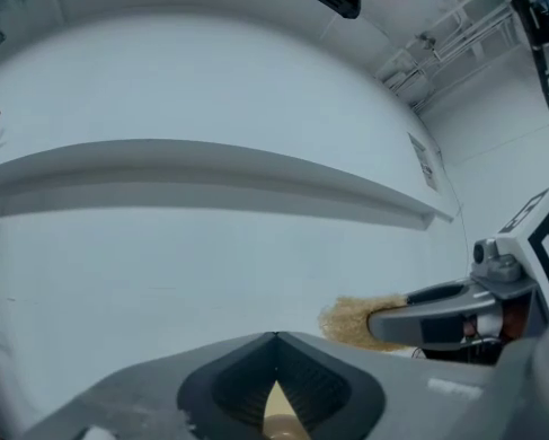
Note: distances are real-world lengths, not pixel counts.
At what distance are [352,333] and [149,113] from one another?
2.272ft

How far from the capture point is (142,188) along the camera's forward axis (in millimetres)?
478

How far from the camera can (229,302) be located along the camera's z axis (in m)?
0.50

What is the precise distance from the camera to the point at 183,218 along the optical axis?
509 millimetres

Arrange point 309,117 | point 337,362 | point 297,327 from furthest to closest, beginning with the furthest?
point 309,117 > point 297,327 > point 337,362

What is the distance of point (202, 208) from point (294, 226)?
34.8cm

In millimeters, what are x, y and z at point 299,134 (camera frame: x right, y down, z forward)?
(92, -315, 607)

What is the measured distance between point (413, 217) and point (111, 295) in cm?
176.3

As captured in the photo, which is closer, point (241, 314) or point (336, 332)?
point (336, 332)

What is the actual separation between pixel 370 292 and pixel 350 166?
615 mm

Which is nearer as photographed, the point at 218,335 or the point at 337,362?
the point at 337,362

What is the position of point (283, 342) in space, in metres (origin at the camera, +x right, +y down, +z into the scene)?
(0.006, 0.071, 0.085)

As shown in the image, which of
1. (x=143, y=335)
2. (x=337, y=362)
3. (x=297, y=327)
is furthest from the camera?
(x=297, y=327)

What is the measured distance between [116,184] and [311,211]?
73.7cm

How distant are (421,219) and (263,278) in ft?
4.71

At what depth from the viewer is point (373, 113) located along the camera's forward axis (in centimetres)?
99.7

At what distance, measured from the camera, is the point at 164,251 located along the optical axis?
1.507 feet

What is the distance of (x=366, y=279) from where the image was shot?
2.502ft

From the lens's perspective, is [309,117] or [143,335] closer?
[143,335]

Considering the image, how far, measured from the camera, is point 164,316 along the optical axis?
405 millimetres

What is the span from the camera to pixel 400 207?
41.65 inches

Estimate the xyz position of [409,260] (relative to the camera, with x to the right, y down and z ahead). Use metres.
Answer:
(0.929, 0.246, 0.977)

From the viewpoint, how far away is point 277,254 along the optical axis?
608 millimetres
